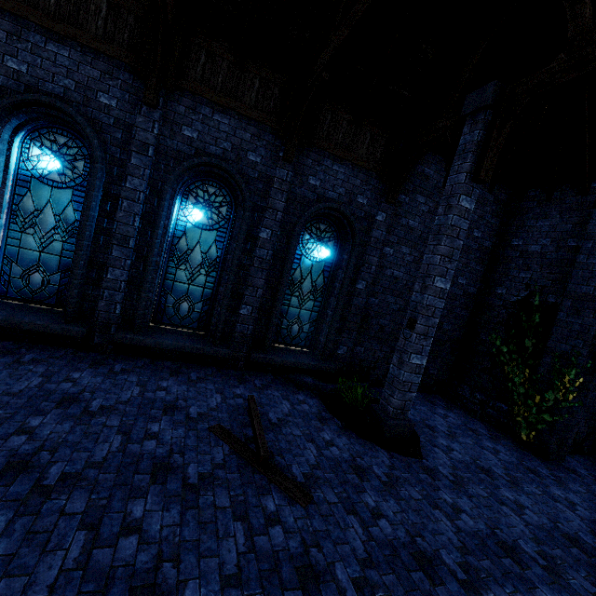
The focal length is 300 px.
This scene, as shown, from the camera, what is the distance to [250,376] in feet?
24.5

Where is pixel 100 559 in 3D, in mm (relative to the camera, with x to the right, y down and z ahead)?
(-1750, 2310, 2635)

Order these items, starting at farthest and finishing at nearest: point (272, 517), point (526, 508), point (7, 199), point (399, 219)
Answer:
point (399, 219)
point (7, 199)
point (526, 508)
point (272, 517)

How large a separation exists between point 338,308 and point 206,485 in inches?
209

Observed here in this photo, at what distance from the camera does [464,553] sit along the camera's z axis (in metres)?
3.77

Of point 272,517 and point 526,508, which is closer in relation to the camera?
point 272,517

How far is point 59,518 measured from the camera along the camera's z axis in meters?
2.89

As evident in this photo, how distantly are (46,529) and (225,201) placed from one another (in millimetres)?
6386

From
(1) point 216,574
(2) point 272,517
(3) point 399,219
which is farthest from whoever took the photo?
(3) point 399,219

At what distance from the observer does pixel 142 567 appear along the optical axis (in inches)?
105

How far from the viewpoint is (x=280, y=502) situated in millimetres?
3799

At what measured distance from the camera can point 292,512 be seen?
3691 millimetres

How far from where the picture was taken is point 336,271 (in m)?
8.45

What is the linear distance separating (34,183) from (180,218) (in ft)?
9.09

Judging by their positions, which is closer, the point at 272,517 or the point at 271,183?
the point at 272,517

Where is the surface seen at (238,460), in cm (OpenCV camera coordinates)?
(-87, 238, 436)

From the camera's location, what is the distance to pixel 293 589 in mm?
2818

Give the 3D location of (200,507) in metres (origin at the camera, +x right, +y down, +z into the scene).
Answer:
(-1.12, 2.40, 3.42)

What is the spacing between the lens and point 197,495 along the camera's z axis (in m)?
3.56

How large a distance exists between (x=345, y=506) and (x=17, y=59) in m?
9.18

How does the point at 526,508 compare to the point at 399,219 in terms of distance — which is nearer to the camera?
the point at 526,508

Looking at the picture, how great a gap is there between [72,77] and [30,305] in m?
4.59

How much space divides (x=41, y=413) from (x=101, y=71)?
6.20 metres
